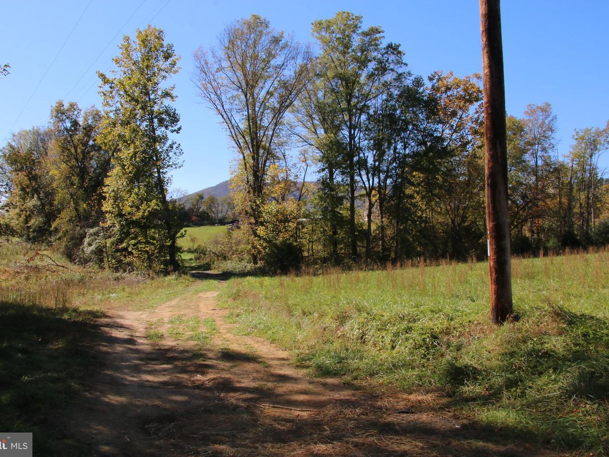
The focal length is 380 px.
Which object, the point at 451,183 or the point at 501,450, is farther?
the point at 451,183

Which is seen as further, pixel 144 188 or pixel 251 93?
pixel 251 93

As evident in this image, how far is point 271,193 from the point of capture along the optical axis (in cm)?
3666

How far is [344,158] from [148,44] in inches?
662

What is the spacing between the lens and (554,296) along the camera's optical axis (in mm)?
7573

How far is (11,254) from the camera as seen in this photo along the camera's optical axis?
29603mm

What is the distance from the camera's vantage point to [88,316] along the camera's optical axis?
10.7 meters

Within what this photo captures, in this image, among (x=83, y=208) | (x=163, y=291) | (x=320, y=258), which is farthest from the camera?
(x=83, y=208)

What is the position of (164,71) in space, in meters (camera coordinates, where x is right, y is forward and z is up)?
(-10.40, 28.43, 11.64)

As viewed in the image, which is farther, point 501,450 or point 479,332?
point 479,332

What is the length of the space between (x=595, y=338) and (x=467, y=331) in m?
1.76

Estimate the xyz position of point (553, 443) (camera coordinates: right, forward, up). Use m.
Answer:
(2.46, 3.82, -2.12)

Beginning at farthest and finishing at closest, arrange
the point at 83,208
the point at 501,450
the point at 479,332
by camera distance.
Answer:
the point at 83,208, the point at 479,332, the point at 501,450

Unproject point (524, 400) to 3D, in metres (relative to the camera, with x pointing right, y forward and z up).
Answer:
(2.67, 4.68, -2.08)

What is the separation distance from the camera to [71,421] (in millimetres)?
4528

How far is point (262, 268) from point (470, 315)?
2424cm

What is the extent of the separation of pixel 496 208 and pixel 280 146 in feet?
106

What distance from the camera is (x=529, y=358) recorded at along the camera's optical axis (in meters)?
5.45

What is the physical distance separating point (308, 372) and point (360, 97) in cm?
2840

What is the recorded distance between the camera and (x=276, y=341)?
864cm

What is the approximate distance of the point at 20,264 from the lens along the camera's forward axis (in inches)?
871

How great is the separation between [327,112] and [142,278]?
62.9 ft

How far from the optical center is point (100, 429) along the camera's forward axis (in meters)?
4.42
